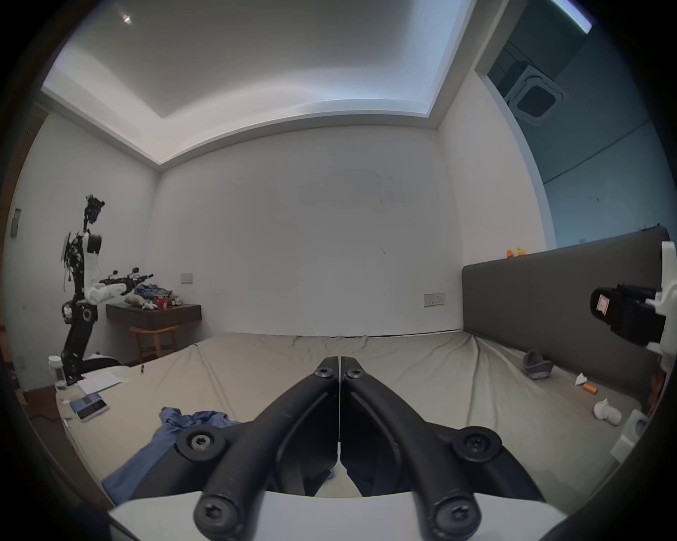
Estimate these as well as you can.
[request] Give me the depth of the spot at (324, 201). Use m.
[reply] Approx. 1.54 m
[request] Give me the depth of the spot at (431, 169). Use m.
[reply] Approx. 1.48 m
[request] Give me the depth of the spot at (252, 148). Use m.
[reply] Approx. 1.64 m
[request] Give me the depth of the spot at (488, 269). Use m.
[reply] Approx. 1.04 m
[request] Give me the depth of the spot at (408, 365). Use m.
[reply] Approx. 0.87 m
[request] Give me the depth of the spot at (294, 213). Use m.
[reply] Approx. 1.55 m
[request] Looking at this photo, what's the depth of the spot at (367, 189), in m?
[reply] Approx. 1.52 m
